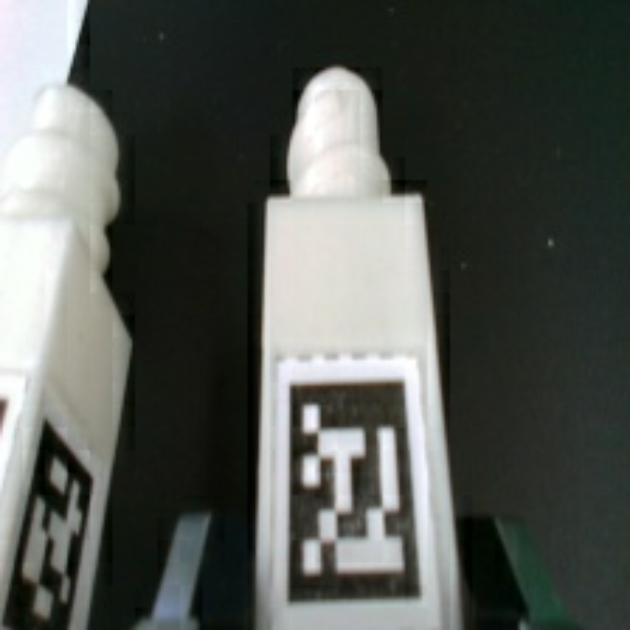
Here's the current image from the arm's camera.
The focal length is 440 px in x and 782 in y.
[request] what depth is point 527,454 at
Use a full sentence.
[reply] Measured from the camera, point 527,454 is 10.0 cm away.
[request] How far away does point 201,510 sit from the point where this was shot? Use a full sentence.
[reply] The camera is separated from point 201,510 by 9.8 cm.
[request] how far away is point 352,217 from point 589,94
Use a full sentence.
[reply] A string stretched from point 589,94 to point 352,217 would measure 9.3 cm.
[request] Find out if point 158,144 is farther than 20 cm from the camera
Return a boolean.
[reply] false
